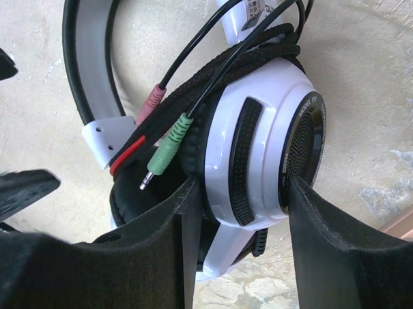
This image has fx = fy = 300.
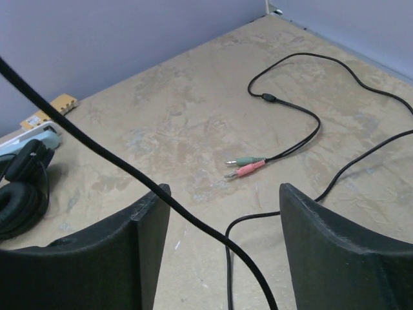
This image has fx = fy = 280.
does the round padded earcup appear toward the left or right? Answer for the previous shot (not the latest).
Left.
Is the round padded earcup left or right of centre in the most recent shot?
Left.
